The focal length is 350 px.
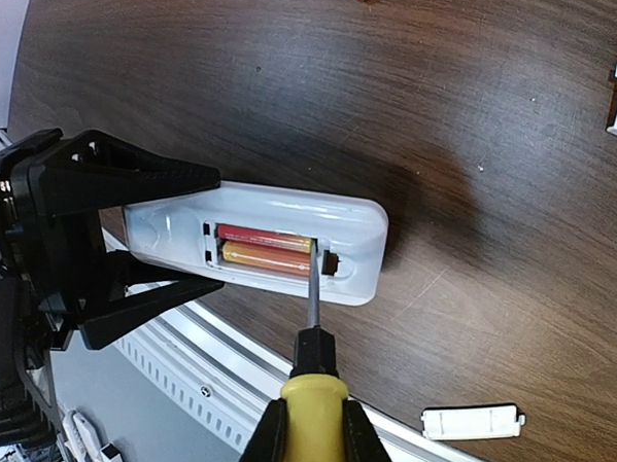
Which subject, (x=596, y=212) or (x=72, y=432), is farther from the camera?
(x=72, y=432)

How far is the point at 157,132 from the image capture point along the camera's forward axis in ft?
0.779

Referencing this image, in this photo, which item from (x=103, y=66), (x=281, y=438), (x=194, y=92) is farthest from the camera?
(x=103, y=66)

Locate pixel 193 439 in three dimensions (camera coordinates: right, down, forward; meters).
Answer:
(-0.116, 0.209, 0.294)

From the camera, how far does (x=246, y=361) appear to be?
23.7 cm

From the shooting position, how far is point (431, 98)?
0.498ft

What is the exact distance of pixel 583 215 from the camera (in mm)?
128

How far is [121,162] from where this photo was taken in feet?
0.485

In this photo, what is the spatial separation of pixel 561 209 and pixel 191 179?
167 millimetres

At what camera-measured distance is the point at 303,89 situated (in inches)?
7.09

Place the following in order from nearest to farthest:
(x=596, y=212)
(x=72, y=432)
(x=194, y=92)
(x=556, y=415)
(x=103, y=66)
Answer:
(x=596, y=212) → (x=556, y=415) → (x=194, y=92) → (x=103, y=66) → (x=72, y=432)

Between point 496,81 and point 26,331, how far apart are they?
20.9cm

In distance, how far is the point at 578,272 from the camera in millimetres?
133

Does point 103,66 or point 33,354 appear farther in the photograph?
point 103,66

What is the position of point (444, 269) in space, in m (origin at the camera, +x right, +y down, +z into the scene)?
(0.068, 0.019, 0.164)

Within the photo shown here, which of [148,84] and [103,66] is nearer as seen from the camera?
[148,84]

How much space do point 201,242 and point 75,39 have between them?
323 mm

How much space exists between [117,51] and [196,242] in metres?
0.222

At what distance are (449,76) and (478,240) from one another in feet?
0.261

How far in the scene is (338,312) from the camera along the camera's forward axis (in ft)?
0.643

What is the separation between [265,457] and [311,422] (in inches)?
0.65

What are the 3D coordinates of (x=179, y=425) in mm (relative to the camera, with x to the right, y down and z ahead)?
(-130, 197, 299)

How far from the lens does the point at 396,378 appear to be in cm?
18.7
